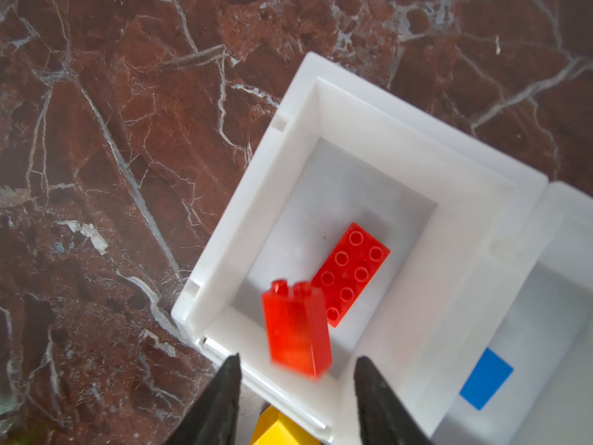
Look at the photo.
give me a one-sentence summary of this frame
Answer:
Two dark gripper fingers are over a white bin with two red toy bricks in it, next to another white bin with a blue piece, all on a brown veined marble-look surface.
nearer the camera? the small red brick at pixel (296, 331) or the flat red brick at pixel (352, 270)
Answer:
the small red brick
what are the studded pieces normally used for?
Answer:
building toy models
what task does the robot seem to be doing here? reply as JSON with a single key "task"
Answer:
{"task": "sorting toy bricks into bins by colour"}
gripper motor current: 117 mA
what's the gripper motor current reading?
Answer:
117 mA
